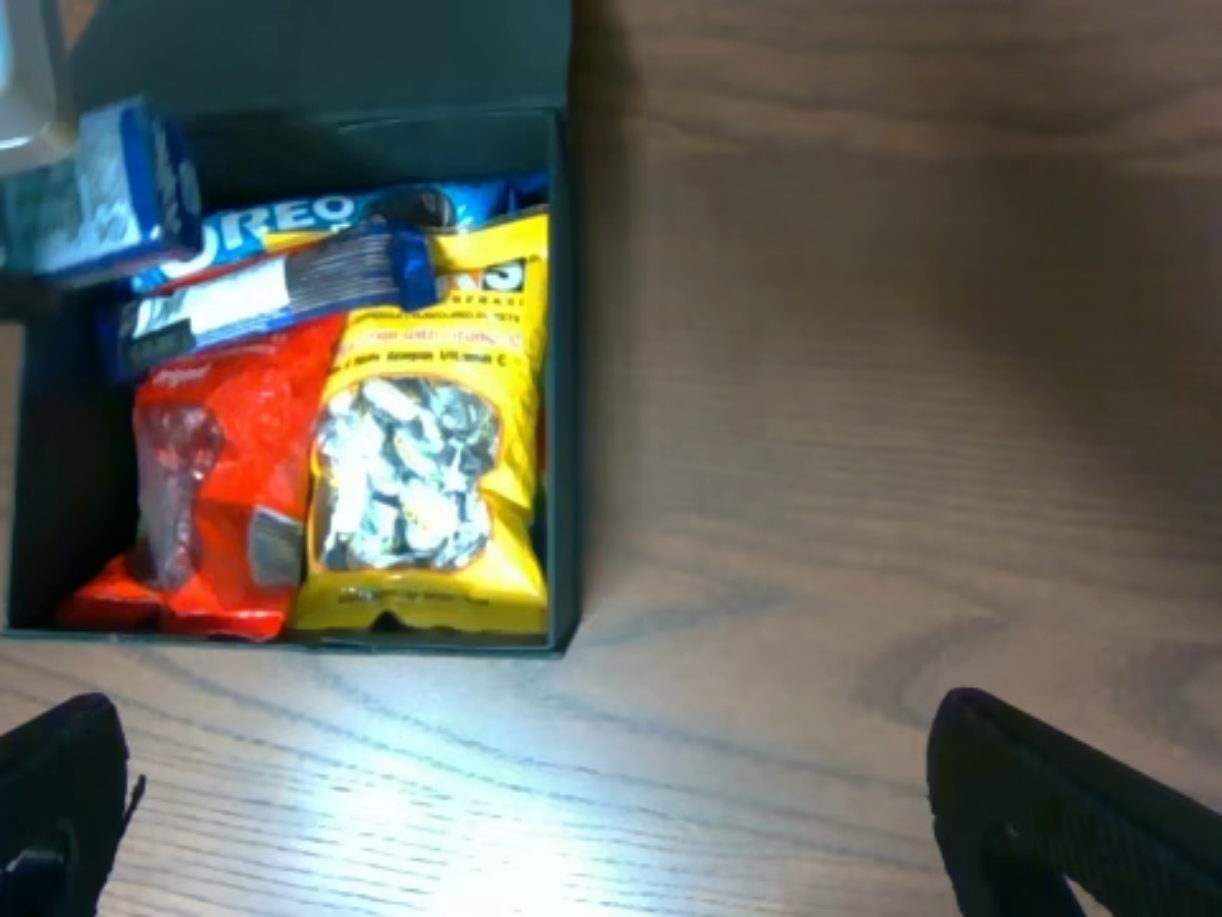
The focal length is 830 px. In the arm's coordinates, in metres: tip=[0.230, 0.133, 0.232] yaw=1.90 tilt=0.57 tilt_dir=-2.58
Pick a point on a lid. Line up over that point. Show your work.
Lid: at (294, 59)
Where the gripper would land: (604, 616)
Offset right in the picture ≈ -0.107 m
Offset up in the picture ≈ 0.200 m
Picture right, in the arm's axes = (cos(yaw), sin(yaw)) = (cos(1.90), sin(1.90)) = (-0.323, 0.946)
Picture up, in the arm's axes = (-sin(yaw), cos(yaw)) = (-0.946, -0.323)
Move = offset right × picture right + offset up × picture up = -0.107 × (-0.323, 0.946) + 0.200 × (-0.946, -0.323) = (-0.155, -0.166) m
New position = tip + move = (0.230, 0.133) + (-0.155, -0.166) = (0.075, -0.033) m
Length of the move = √((-0.155)² + (-0.166)²) = 0.227 m
Already lined up (within 0.02 m)? 0.227 ≥ 0.02, so no
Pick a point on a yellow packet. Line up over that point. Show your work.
Yellow packet: at (423, 559)
Where the gripper would land: (604, 616)
Offset right in the picture ≈ -0.063 m
Offset up in the picture ≈ 0.023 m
Picture right, in the arm's axes = (cos(yaw), sin(yaw)) = (cos(1.90), sin(1.90)) = (-0.323, 0.946)
Picture up, in the arm's axes = (-sin(yaw), cos(yaw)) = (-0.946, -0.323)
Move = offset right × picture right + offset up × picture up = -0.063 × (-0.323, 0.946) + 0.023 × (-0.946, -0.323) = (-0.001, -0.067) m
New position = tip + move = (0.230, 0.133) + (-0.001, -0.067) = (0.229, 0.066) m
Length of the move = √((-0.001)² + (-0.067)²) = 0.067 m
Already lined up (within 0.02 m)? 0.067 ≥ 0.02, so no
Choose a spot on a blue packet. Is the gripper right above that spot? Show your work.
Blue packet: at (360, 268)
Where the gripper would land: (604, 616)
Offset right in the picture ≈ -0.079 m
Offset up in the picture ≈ 0.121 m
Picture right, in the arm's axes = (cos(yaw), sin(yaw)) = (cos(1.90), sin(1.90)) = (-0.323, 0.946)
Picture up, in the arm's axes = (-sin(yaw), cos(yaw)) = (-0.946, -0.323)
Move = offset right × picture right + offset up × picture up = -0.079 × (-0.323, 0.946) + 0.121 × (-0.946, -0.323) = (-0.089, -0.114) m
New position = tip + move = (0.230, 0.133) + (-0.089, -0.114) = (0.141, 0.019) m
Length of the move = √((-0.089)² + (-0.114)²) = 0.145 m
Lined up (within 0.02 m)? 0.145 ≥ 0.02, so no
